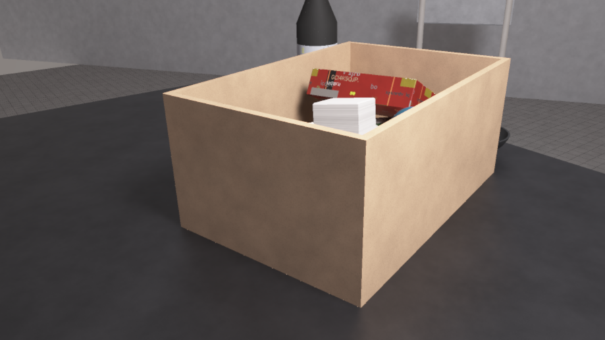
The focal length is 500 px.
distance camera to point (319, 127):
0.435 meters
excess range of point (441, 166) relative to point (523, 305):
0.089 meters
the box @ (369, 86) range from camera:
0.647 meters
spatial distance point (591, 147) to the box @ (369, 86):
2.353 meters
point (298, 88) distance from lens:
0.730 meters
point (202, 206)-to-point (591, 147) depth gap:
1.968 meters
